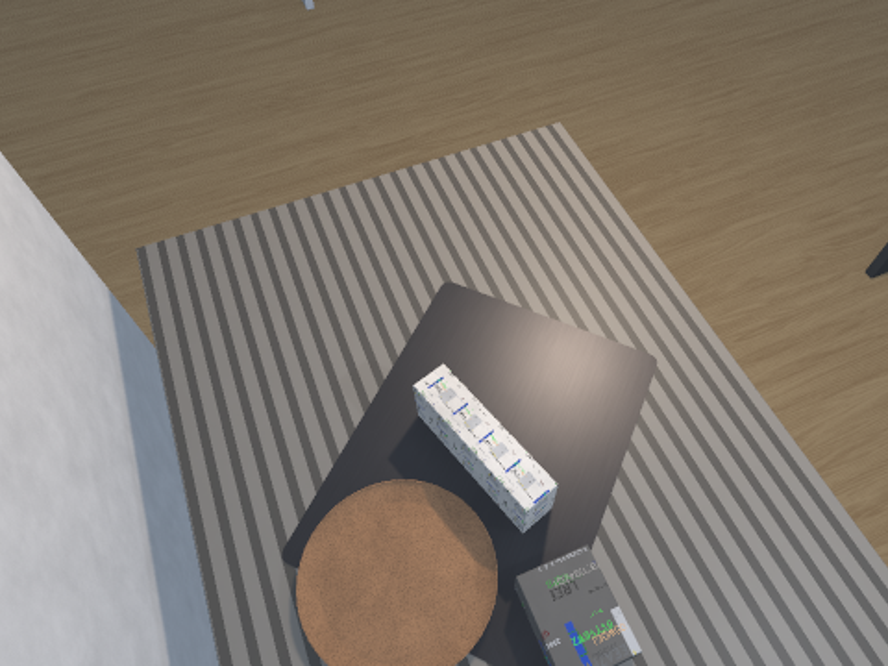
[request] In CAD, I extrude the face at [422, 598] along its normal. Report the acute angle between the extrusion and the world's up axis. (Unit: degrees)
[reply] 0
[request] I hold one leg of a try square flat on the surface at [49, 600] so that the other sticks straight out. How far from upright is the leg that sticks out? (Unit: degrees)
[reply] 90
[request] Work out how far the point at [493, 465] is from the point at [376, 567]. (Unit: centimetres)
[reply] 21.6
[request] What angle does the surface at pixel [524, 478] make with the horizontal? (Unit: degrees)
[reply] 0
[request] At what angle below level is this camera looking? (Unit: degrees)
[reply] 57
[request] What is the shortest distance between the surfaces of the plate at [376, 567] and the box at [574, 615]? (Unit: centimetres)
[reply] 2.3
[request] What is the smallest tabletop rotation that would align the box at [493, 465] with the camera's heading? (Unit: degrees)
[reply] 34
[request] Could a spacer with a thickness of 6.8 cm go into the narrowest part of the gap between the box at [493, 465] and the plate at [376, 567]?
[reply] No.
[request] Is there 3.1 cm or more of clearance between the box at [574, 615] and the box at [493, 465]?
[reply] Yes.
